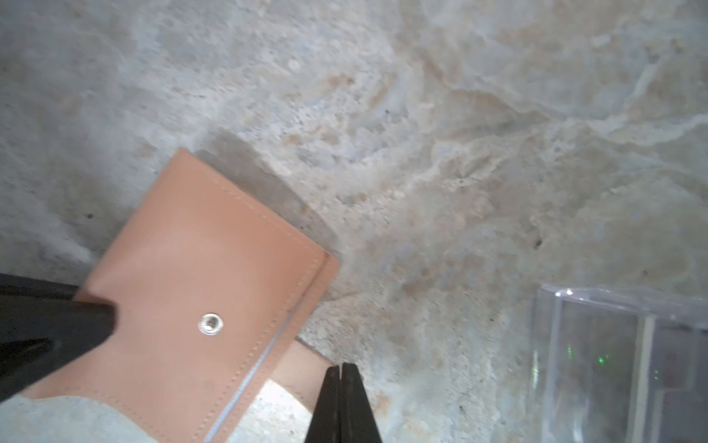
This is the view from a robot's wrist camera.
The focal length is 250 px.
Input: Which is farther from the spot the photo was taken from, pixel [175, 283] or pixel [444, 404]?
Output: Pixel [444, 404]
Input: camera to pixel [486, 32] distance pls
Output: 12.4 cm
Input: If you measured straight from pixel [93, 386] to pixel [310, 229] with a ruler, what would you get?
Output: 10.3 cm
Input: Need depth of pixel [614, 77] from the camera.
Output: 13.1 cm
Input: Range to pixel [60, 261]?
Output: 11.2 cm
Input: Give me the depth of pixel [310, 229].
Output: 12.1 cm
